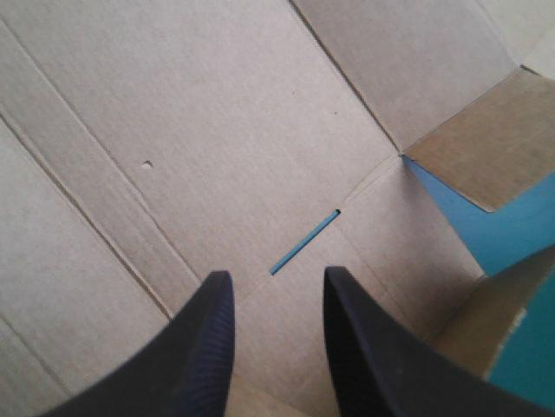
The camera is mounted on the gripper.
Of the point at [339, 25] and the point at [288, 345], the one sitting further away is the point at [339, 25].
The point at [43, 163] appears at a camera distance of 22.4 centimeters.
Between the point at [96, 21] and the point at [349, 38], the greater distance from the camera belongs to the point at [349, 38].
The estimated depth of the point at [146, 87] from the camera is 24.7 centimeters.
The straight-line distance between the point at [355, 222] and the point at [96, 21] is 19.5 centimeters.
